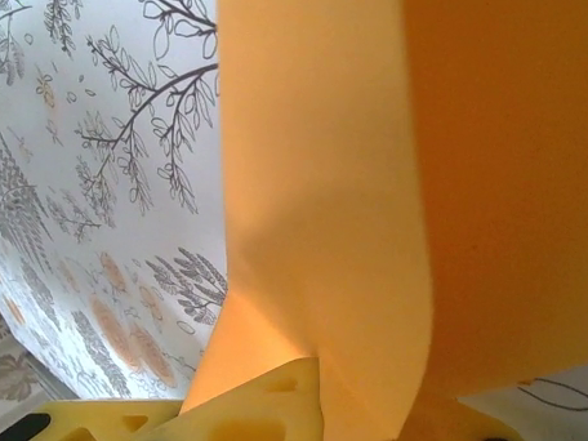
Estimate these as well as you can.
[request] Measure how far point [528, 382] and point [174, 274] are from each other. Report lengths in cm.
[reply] approximately 10.2 cm
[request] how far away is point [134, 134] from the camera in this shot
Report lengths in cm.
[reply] approximately 12.3 cm
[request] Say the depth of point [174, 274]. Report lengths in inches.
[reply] approximately 5.8 in
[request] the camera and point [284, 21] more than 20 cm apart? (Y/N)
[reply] N
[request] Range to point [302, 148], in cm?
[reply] approximately 7.6 cm
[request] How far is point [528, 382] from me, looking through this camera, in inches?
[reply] approximately 2.7 in
